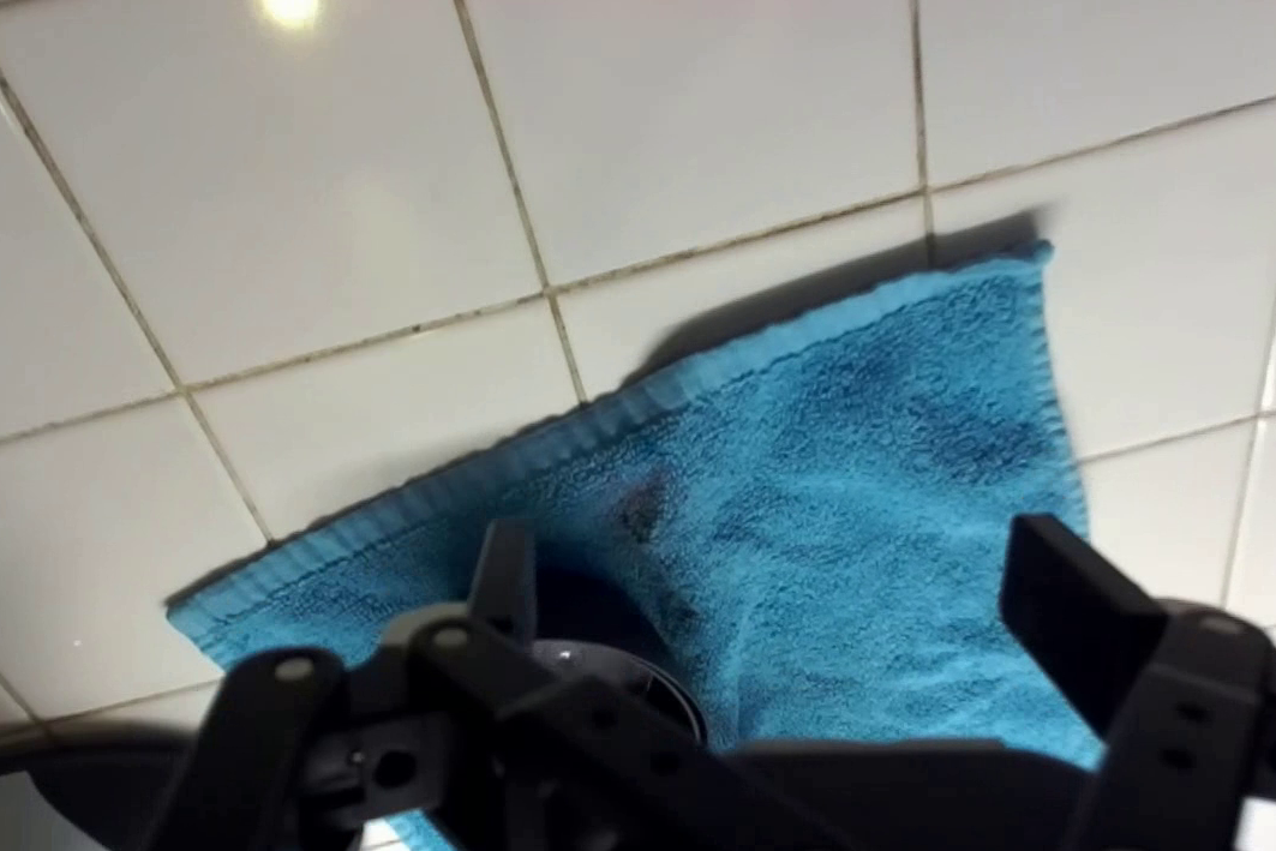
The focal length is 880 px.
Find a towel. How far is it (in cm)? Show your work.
Position in the image: (790, 484)
Opposite edges: (282, 544), (1083, 502)
Apparent size = sqrt((1083 - 282)^2 + (544 - 502)^2) = 802 px
True size: about 27.0 cm
Distance = focal length * true size / apparent size = 880 * 27.0 / 802 = 29.6 cm
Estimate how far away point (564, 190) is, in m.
0.236
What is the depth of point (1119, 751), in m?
0.086
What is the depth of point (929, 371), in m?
0.272
